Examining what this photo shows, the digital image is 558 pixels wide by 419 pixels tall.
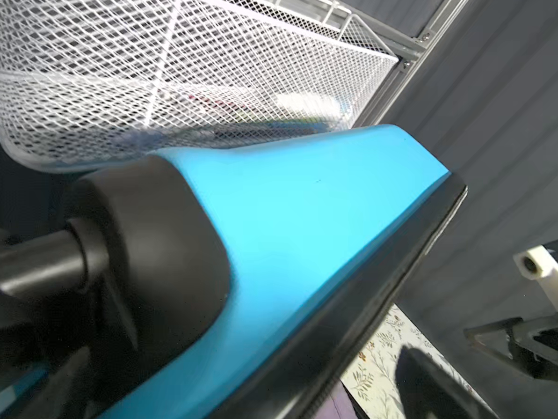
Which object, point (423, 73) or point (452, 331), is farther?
point (452, 331)

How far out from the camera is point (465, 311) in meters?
0.80

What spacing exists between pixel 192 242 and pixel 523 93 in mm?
767

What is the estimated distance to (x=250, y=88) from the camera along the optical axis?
0.22 meters

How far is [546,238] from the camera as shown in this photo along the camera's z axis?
0.68m

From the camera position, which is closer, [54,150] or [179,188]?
[179,188]

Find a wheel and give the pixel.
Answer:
(135, 217)

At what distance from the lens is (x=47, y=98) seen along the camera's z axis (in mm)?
134

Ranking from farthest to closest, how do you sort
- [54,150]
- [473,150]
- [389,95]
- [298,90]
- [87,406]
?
1. [389,95]
2. [473,150]
3. [298,90]
4. [54,150]
5. [87,406]

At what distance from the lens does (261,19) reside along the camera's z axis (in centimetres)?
18.1

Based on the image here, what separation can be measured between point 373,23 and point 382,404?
2.034 feet

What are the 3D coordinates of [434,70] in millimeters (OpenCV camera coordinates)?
(339, -289, 722)

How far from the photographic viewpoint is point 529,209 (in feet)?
2.25

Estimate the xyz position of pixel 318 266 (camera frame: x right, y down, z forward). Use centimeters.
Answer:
(1.4, 1.9, 12.0)

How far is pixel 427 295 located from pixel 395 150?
704 millimetres

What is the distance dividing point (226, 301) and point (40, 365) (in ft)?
0.20

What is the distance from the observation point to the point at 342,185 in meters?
0.17

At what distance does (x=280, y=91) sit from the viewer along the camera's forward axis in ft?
0.84
